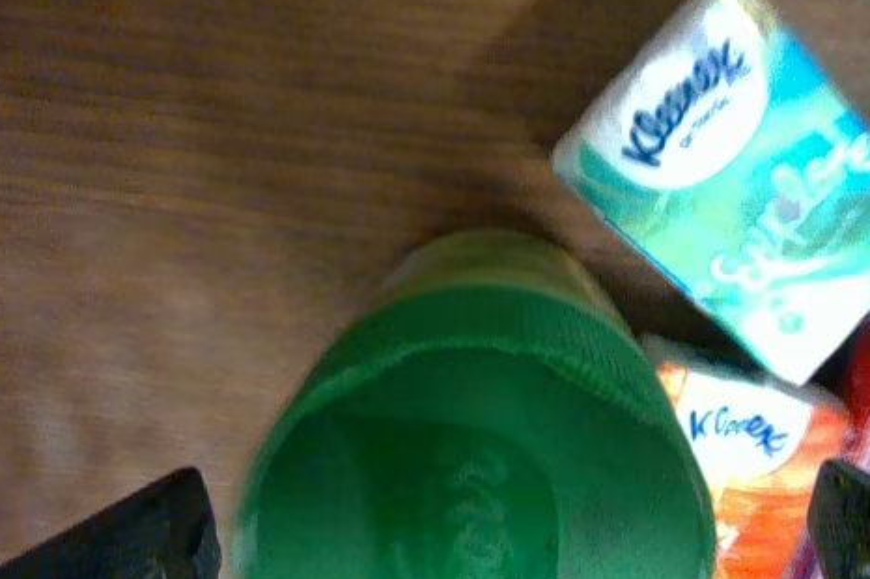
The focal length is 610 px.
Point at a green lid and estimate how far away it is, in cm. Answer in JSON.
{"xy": [478, 484], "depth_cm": 7.9}
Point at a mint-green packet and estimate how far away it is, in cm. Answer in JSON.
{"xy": [723, 157], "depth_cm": 12.2}
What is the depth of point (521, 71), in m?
0.148
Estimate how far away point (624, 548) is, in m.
0.081
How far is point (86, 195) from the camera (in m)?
0.154
